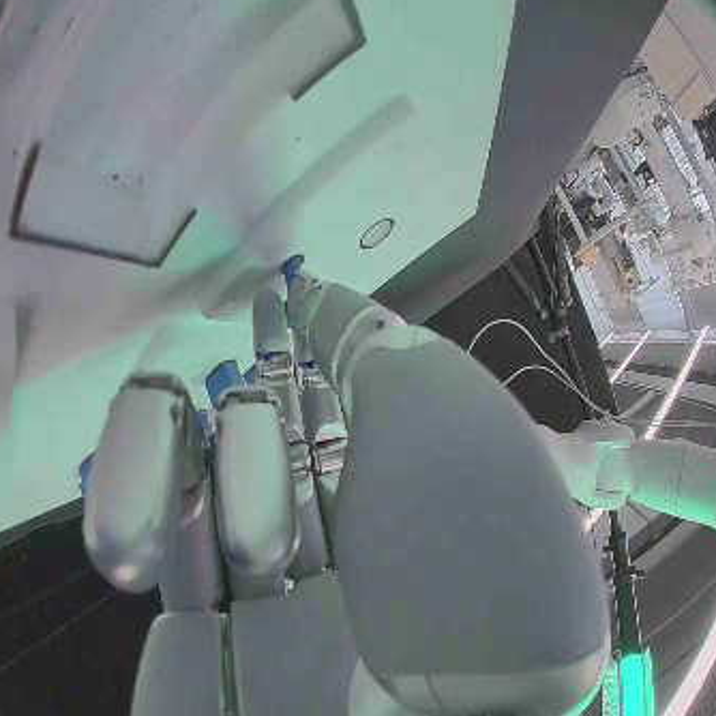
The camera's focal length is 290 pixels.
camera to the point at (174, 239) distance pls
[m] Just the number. 0.064
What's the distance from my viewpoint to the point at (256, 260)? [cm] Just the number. 12.0
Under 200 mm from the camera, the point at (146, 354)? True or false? true
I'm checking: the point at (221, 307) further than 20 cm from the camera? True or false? false
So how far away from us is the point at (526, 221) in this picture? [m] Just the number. 0.384
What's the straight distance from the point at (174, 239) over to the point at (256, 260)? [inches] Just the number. 2.2
